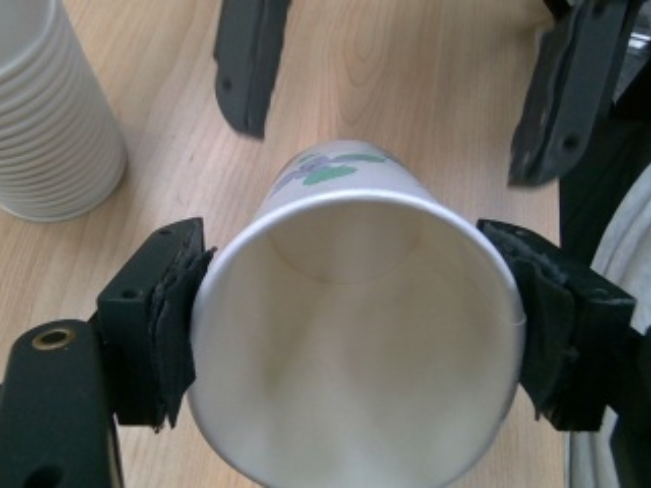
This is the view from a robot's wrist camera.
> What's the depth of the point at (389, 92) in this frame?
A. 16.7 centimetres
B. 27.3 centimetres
B.
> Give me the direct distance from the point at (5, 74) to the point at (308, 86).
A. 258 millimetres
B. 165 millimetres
B.
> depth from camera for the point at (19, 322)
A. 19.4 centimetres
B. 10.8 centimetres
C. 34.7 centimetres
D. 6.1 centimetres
A.
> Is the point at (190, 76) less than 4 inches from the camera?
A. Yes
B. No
B.
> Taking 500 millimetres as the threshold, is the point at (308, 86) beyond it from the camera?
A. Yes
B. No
B.
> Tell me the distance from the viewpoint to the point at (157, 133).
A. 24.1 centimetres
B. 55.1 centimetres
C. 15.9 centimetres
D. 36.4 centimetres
A.
